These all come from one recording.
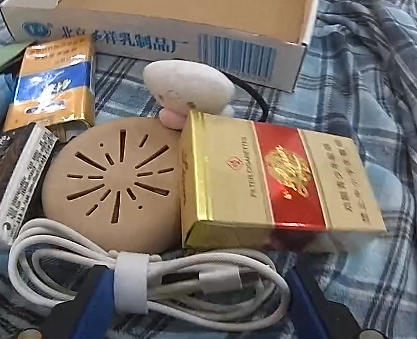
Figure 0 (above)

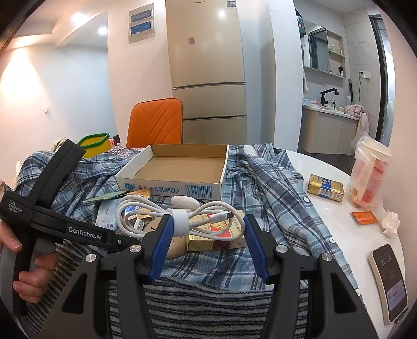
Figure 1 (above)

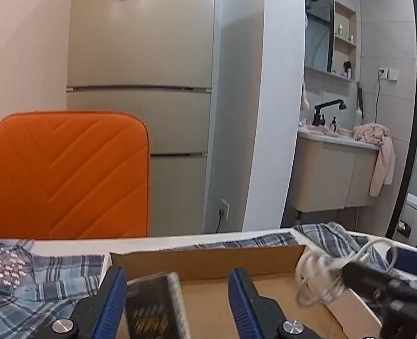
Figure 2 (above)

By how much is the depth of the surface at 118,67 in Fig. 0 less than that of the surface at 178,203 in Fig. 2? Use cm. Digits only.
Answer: 83.8
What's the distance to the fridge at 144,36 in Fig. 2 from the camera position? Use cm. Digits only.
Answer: 86.3
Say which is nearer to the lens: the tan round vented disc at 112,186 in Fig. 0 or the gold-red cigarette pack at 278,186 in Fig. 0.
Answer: gold-red cigarette pack
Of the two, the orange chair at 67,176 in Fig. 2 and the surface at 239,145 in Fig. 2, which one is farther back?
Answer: surface at 239,145 in Fig. 2
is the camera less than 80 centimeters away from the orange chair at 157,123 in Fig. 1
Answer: Yes
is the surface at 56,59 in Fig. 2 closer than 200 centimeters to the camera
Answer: Yes
